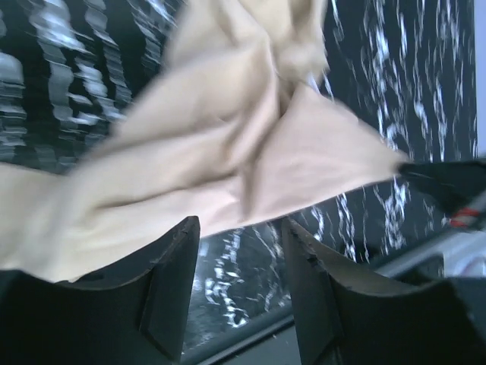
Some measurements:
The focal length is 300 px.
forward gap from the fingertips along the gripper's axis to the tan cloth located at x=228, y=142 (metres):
0.191
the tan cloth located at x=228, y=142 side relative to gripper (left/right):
left
